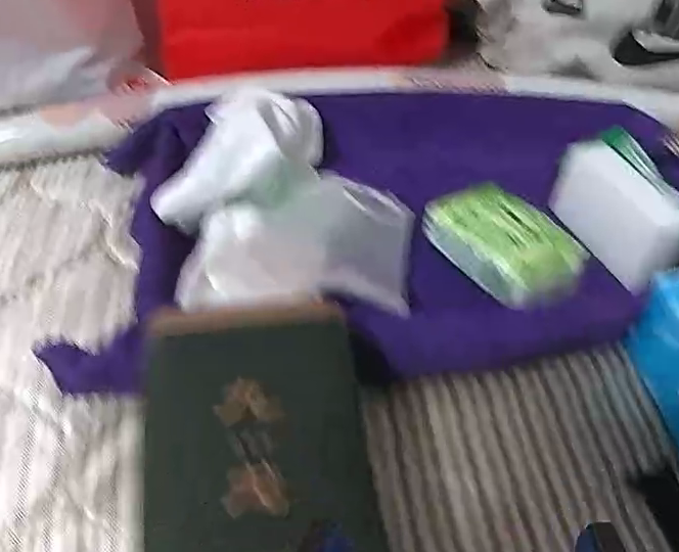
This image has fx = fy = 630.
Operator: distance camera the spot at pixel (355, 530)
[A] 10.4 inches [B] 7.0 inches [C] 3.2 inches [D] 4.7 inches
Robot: B
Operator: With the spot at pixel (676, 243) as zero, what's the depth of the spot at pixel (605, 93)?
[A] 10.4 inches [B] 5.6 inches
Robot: B
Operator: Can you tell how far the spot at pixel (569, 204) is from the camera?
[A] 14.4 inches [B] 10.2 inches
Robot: A
